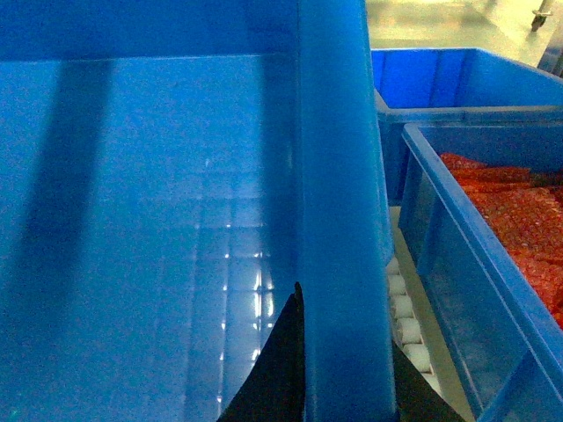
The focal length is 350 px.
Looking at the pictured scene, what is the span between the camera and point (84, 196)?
24.7 centimetres

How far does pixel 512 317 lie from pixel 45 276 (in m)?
0.321

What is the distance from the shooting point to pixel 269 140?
0.262 m

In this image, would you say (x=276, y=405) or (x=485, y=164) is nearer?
(x=276, y=405)

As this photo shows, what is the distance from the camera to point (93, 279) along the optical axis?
22.6 cm

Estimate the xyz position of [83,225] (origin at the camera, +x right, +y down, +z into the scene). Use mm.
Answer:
(-139, 5, 238)

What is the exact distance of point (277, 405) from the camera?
0.200ft

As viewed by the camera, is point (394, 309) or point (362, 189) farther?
point (394, 309)

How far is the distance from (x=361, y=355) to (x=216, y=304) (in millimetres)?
170

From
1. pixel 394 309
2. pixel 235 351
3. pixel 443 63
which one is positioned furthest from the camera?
pixel 443 63

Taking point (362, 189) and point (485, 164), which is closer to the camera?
point (362, 189)

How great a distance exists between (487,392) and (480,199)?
250 millimetres

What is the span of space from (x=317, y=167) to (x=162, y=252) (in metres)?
0.178

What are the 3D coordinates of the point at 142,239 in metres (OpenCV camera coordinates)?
(-0.095, 0.014, 0.232)

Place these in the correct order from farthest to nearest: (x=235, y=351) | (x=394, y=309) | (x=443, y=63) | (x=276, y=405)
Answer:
(x=443, y=63), (x=394, y=309), (x=235, y=351), (x=276, y=405)

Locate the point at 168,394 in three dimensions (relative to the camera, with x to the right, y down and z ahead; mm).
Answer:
(-69, 102, 202)

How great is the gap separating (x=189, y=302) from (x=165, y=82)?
174 mm

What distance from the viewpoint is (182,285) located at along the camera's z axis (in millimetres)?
224

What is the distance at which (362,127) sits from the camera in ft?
0.265

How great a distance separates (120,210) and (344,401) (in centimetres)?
21.8

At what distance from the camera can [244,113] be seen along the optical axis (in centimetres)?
26.6

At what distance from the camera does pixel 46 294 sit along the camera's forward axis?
0.228 metres

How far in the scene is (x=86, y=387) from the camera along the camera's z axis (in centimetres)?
20.5
